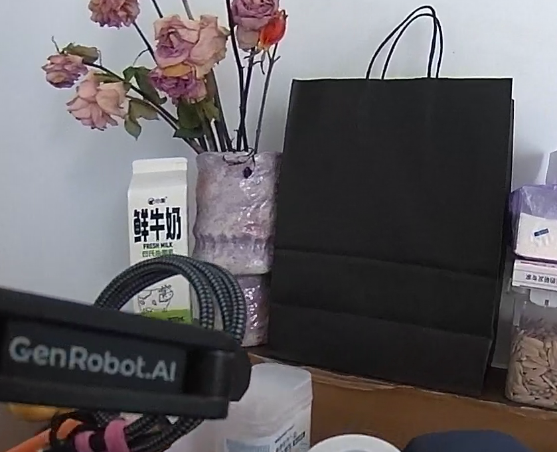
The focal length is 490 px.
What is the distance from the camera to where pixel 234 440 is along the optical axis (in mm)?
258

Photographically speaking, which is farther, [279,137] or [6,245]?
[6,245]

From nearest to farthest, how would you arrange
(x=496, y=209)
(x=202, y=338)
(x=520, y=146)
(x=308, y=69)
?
1. (x=202, y=338)
2. (x=496, y=209)
3. (x=520, y=146)
4. (x=308, y=69)

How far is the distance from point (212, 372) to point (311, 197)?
462mm

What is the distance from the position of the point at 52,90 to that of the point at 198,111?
52.8cm

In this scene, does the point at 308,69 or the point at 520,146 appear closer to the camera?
the point at 520,146

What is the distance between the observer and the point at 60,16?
93.0 centimetres

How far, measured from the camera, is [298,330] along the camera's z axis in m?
0.563

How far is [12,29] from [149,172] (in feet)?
2.615

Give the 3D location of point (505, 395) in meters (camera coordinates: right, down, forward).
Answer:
(0.234, 0.169, 0.449)

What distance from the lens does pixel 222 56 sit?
0.542m

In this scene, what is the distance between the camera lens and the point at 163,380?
97 millimetres

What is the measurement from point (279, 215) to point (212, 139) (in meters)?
0.132

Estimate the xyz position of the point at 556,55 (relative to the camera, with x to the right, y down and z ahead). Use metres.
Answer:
(0.317, -0.228, 0.508)

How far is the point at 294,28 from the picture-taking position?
26.40 inches

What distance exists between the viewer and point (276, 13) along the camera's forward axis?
17.59 inches

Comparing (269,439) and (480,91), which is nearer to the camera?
(269,439)

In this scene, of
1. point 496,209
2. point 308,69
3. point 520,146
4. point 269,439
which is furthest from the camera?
point 308,69

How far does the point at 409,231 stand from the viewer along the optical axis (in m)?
0.496

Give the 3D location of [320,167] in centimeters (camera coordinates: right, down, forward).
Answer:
(4.5, -6.6, 55.0)

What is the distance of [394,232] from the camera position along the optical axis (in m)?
0.505

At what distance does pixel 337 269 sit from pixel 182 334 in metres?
0.450

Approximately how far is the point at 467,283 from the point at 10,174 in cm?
100.8
